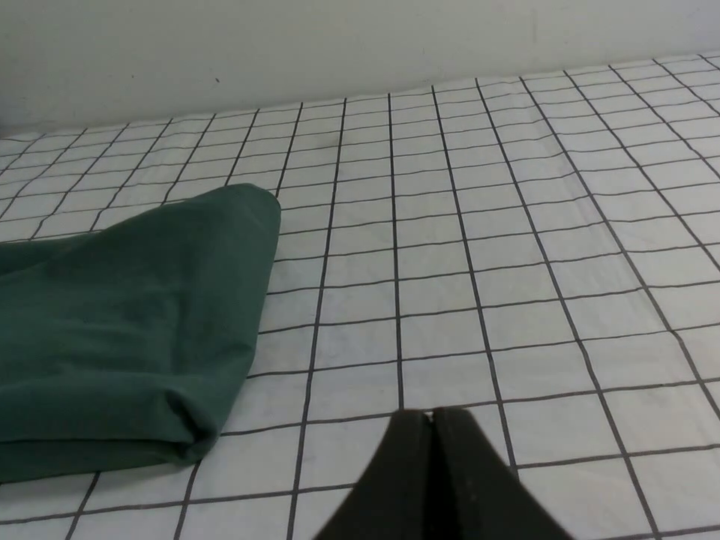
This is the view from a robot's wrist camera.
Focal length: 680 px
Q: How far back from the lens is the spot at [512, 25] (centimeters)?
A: 71.1 cm
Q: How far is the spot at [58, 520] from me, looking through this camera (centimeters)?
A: 30.9 cm
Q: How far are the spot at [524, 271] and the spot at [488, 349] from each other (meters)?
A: 0.079 m
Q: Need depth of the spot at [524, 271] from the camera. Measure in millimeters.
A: 419 mm
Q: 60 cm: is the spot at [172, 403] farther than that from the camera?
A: no
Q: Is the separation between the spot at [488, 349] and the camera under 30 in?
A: yes
